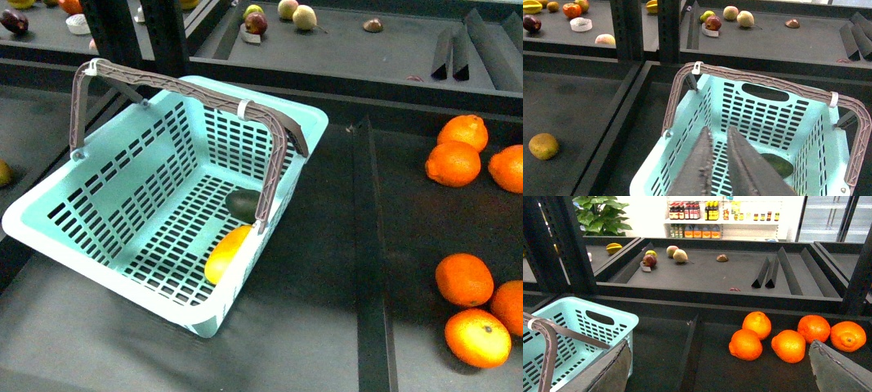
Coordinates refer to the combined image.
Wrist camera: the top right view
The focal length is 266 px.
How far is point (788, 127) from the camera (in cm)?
63.7
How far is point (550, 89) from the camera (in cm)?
89.6
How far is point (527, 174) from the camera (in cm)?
59.8
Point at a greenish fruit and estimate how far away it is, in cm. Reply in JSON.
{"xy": [543, 145], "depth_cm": 62.7}
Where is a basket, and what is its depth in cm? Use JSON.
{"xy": [769, 120], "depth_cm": 64.9}
